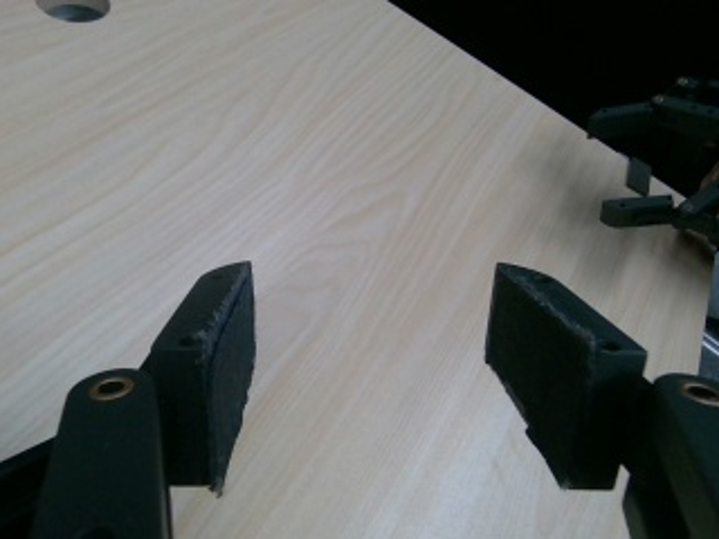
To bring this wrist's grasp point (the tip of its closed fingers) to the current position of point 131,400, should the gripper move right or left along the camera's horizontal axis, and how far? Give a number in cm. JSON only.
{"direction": "left", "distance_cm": 3.3}

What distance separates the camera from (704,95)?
0.36 meters

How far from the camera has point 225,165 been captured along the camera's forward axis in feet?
1.02

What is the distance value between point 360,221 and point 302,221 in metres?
0.04

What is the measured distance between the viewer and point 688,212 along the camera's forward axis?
320 millimetres

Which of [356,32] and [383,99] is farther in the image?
[356,32]

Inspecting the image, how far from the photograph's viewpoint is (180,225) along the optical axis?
276 millimetres

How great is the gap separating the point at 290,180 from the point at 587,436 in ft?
0.90

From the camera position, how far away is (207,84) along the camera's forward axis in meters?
0.35

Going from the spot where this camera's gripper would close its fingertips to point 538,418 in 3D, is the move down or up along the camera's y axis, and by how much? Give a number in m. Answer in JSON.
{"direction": "down", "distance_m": 0.018}

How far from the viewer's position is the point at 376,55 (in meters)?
0.44

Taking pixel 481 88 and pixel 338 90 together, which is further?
pixel 481 88

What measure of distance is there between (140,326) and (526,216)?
0.935 ft

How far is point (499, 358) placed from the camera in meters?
0.10

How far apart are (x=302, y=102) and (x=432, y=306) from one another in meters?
0.19

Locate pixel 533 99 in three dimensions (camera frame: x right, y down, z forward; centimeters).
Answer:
(16.5, -16.1, 47.3)

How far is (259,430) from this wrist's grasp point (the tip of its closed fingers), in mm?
146

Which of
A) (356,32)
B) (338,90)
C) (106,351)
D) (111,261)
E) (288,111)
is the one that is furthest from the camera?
(356,32)

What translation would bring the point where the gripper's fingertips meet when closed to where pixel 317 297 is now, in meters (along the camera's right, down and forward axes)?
(-0.027, 0.009, 0.167)

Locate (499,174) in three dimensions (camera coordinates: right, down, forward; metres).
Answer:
(0.112, -0.077, 0.398)

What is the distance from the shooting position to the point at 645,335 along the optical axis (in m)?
0.35

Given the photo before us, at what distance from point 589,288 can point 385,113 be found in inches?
8.01

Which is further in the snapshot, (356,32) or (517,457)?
(356,32)

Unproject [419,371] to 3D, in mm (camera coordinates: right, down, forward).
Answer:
(33, 58, 277)

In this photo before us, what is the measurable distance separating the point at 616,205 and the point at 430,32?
0.26m

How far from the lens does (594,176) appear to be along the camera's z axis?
439mm

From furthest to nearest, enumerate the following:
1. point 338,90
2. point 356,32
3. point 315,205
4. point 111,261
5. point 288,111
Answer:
point 356,32 → point 338,90 → point 288,111 → point 315,205 → point 111,261
